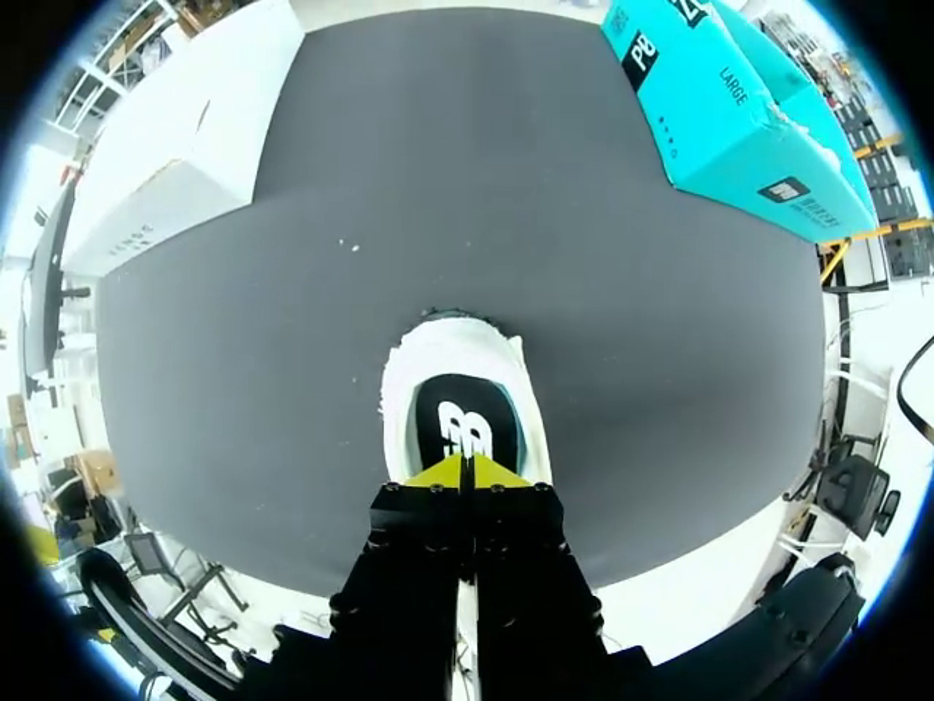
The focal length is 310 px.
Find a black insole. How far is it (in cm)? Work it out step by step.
Pixel: (458, 402)
Edge pixels: (415, 419), (519, 425)
Size in the image = √((519 - 415)² + (425 - 419)²) = 104 px
Actual size ≈ 4.9 cm
Distance from the camera = focal length × actual size / size in the image = 310 × 4.9 / 104 = 14.6 cm
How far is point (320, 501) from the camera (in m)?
0.22
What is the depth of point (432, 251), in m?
0.22
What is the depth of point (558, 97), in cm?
22.2
